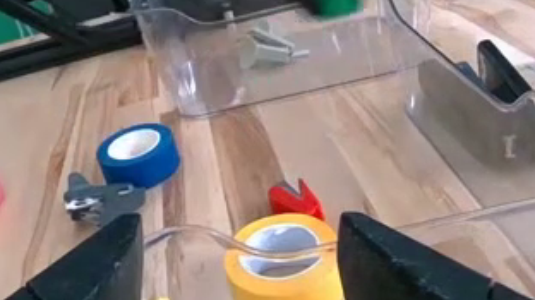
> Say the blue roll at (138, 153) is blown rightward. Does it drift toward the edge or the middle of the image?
the middle
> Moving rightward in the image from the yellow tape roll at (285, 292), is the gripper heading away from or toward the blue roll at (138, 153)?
away from
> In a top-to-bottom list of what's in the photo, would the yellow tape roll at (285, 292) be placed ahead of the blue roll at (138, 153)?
no
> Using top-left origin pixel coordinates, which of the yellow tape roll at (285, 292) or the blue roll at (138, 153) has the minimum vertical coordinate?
the blue roll
